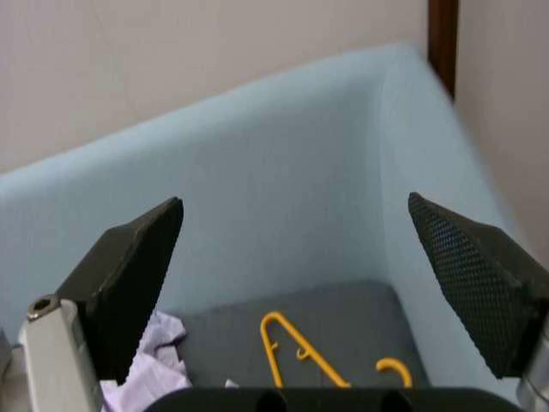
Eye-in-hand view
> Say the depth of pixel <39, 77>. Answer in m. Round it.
0.64 metres
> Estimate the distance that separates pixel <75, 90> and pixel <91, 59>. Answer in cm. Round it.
7 centimetres
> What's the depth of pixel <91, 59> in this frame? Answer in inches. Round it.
24 inches
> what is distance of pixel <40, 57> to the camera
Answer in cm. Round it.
62 centimetres
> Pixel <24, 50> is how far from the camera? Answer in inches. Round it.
24 inches
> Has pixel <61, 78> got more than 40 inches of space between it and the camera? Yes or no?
no
